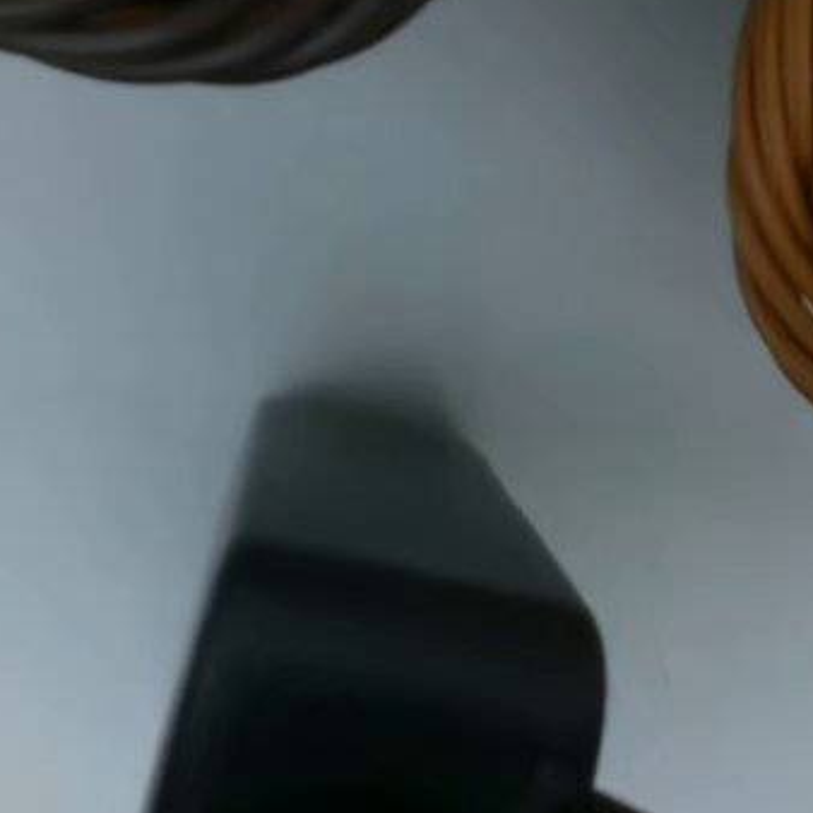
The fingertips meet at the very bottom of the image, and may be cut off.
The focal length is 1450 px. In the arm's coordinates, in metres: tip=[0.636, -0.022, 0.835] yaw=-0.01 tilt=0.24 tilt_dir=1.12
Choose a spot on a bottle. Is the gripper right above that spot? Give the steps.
Bottle: pixel (366, 672)
Spot straight below the gripper: (420, 808)
Offset right in the picture: about -0.004 m
Offset up in the picture: about 0.011 m
Picture right, in the arm's axes = (cos(yaw), sin(yaw)) = (cos(-0.01), sin(-0.01)) = (1.000, -0.010)
Picture up, in the arm's axes = (-sin(yaw), cos(yaw)) = (0.010, 1.000)
Move = offset right * picture right + offset up * picture up = -0.004 * (1.000, -0.010) + 0.011 * (0.010, 1.000) = (-0.004, 0.011) m
New position = tip + move = (0.636, -0.022) + (-0.004, 0.011) = (0.632, -0.011) m
Distance to move = sqrt((-0.004)^2 + 0.011^2) = 0.012 m
Lined up (within 0.02 m)? 0.012 < 0.02, so yes
